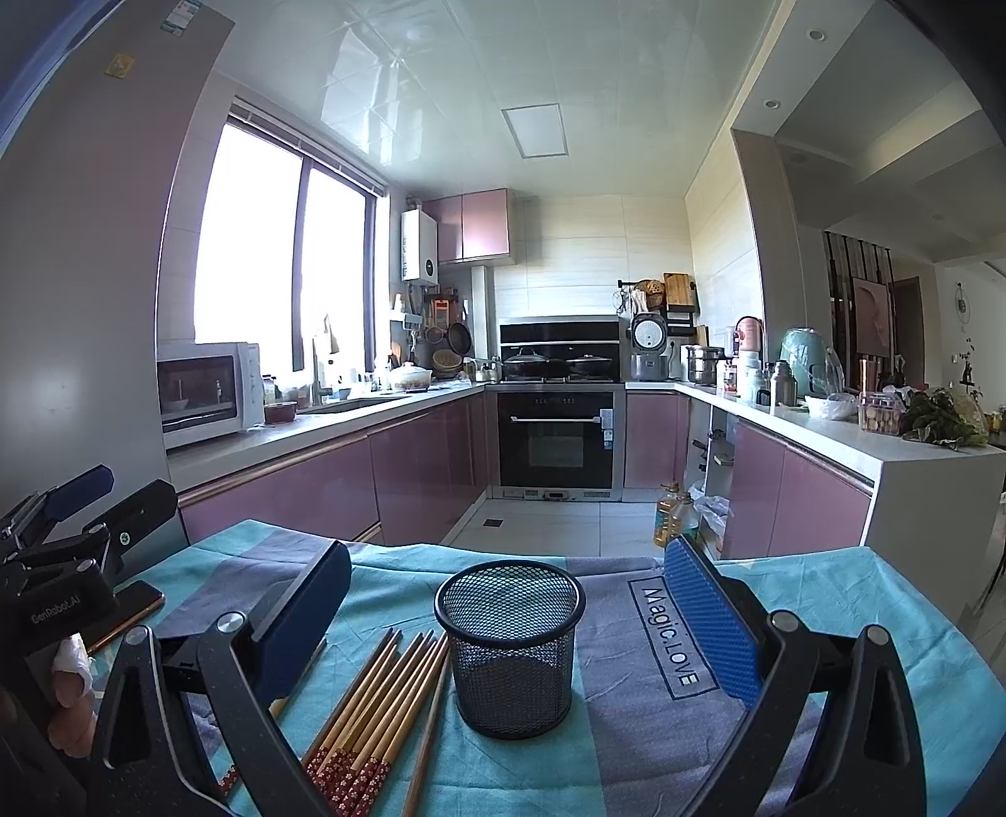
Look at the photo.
Of the oven at (560, 435) and the microwave at (207, 384), the lower depth value goes to the microwave.
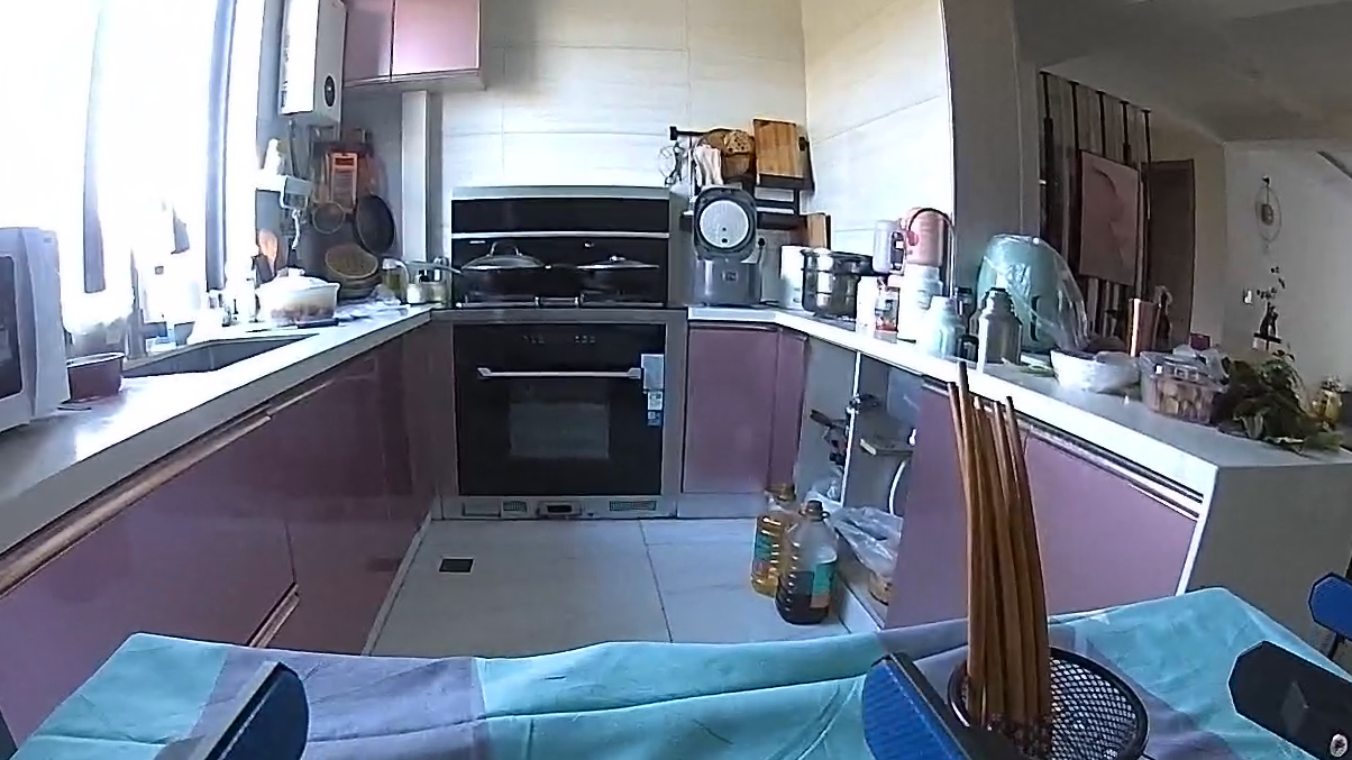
Of the microwave at (11, 358) and the oven at (566, 399), the lower depth value goes to the microwave.
